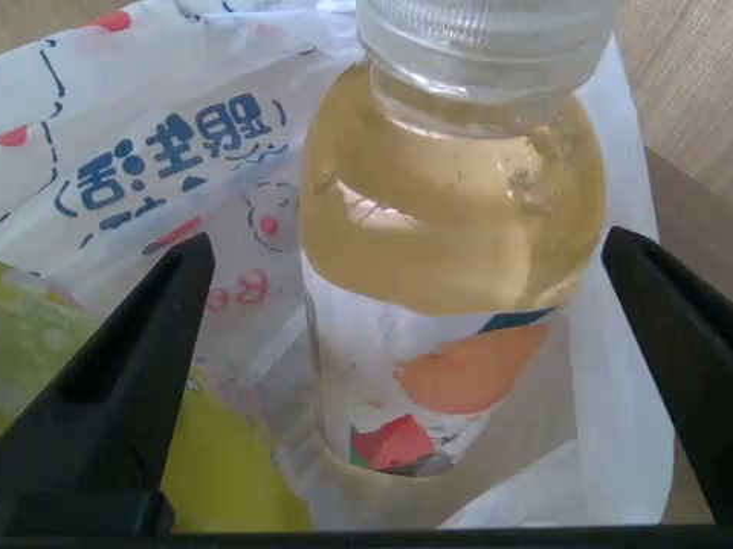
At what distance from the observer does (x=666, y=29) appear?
289mm

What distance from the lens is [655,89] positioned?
0.305m

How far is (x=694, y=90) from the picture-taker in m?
0.291

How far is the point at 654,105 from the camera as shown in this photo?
309mm

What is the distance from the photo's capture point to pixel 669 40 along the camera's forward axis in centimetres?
29.0
